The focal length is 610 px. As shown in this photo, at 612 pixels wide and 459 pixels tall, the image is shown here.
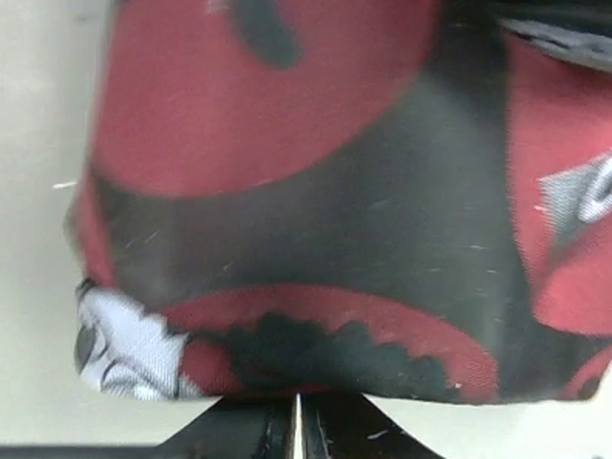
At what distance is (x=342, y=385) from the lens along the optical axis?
0.09 meters

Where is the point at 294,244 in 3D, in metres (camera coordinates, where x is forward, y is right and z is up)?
(0.087, -0.002, -0.002)

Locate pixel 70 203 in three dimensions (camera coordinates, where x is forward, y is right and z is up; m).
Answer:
(0.128, -0.051, 0.006)

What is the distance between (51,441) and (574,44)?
0.447 feet

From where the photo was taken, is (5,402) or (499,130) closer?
(499,130)

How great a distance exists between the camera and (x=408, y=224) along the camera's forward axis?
86 mm

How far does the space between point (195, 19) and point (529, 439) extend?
157 millimetres

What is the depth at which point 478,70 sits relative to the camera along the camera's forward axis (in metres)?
0.09

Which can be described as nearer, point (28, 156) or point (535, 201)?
point (535, 201)

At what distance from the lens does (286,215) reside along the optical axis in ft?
0.29

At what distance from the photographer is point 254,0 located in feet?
0.29

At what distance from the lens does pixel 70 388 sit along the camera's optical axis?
0.14m

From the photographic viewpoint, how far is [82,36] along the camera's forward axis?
121 mm

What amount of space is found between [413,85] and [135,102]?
4.2 centimetres

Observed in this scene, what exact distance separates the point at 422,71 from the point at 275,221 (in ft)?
0.10

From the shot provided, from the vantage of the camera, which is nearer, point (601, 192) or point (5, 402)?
point (601, 192)

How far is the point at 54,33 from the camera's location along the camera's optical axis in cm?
12.0

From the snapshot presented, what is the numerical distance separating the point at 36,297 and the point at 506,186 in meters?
0.10

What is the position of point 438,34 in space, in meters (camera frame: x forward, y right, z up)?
(0.084, 0.018, 0.026)

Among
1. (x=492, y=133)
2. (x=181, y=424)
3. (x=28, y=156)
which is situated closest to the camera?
(x=492, y=133)

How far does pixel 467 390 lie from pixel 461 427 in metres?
0.09

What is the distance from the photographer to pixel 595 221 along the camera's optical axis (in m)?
0.09

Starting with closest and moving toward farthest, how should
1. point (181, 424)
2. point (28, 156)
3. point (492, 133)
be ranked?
point (492, 133)
point (28, 156)
point (181, 424)
